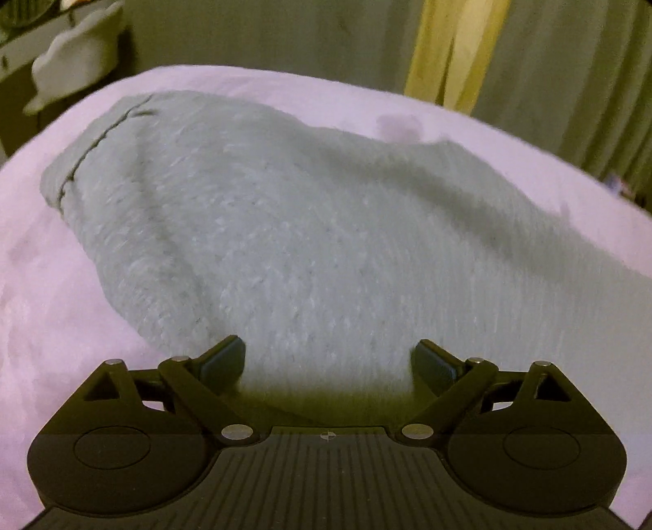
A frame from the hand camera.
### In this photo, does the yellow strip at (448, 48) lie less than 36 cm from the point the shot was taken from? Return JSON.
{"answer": false}

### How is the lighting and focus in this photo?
The light is fairly dim and uneven, and the image is a little soft, with the background less clear than the middle.

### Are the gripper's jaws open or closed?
Open

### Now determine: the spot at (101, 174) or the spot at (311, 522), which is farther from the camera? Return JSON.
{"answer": "spot at (101, 174)"}

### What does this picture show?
A black two-jawed gripper is in front of a grey piece of fabric lying on a pale pink surface, with a yellow strip and grey drapery behind.

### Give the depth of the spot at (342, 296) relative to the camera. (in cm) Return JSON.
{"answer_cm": 17.7}

